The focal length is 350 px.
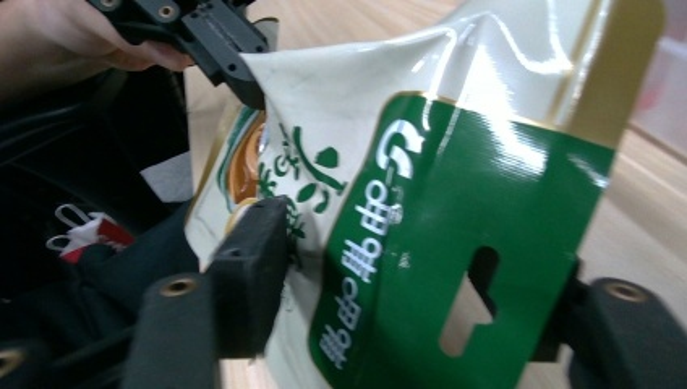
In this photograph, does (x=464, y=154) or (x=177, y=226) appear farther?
(x=177, y=226)

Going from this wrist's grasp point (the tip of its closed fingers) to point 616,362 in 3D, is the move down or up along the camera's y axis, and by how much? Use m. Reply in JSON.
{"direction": "down", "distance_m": 0.017}

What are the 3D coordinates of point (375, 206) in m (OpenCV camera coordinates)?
(0.007, 0.002, 0.077)

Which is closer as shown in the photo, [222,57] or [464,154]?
[464,154]

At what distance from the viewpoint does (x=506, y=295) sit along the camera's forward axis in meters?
0.063

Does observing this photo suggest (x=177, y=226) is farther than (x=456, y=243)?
Yes

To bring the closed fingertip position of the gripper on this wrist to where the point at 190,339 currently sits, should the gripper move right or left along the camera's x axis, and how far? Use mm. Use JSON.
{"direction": "left", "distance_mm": 31}

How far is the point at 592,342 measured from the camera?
0.061m

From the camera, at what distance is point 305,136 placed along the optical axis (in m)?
0.108

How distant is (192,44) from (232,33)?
0.056 feet

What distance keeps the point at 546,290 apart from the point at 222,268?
58 mm

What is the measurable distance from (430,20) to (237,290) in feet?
0.846

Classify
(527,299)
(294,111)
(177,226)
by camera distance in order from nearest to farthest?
(527,299) < (294,111) < (177,226)

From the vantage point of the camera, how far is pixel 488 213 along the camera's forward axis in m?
0.064

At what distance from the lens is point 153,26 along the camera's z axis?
0.466 ft

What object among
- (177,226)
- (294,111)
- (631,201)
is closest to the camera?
(294,111)

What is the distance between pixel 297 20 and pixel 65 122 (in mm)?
242

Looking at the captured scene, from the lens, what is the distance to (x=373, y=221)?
7.7cm

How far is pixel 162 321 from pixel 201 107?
0.310 m

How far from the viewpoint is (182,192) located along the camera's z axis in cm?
140.4

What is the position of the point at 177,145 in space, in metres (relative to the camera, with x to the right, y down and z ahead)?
(-0.571, -0.176, 1.215)

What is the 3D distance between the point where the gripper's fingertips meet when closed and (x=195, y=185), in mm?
189

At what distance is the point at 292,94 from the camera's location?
11.0 centimetres

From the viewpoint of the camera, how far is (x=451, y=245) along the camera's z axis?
0.067m

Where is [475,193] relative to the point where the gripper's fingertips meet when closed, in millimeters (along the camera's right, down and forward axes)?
(16, -9, -48)

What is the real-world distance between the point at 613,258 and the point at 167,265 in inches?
11.89

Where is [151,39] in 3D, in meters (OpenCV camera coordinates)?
(-0.081, -0.066, 0.149)
